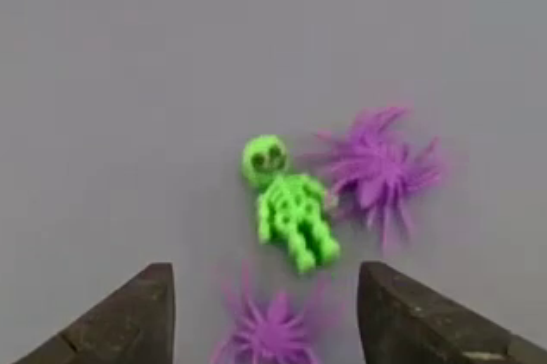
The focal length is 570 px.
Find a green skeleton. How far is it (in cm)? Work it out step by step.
Location: (292, 199)
Opposite edges: (274, 135), (306, 271)
Size in the image = √((306 − 274)² + (271 − 135)²) = 140 px
Real size ≈ 3.4 cm
Distance from the camera = focal length × real size / size in the image = 570 × 3.4 / 140 = 13.8 cm
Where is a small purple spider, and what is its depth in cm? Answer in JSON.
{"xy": [273, 335], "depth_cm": 13.2}
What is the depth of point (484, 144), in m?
0.147
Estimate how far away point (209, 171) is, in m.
0.152
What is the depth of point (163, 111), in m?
0.159
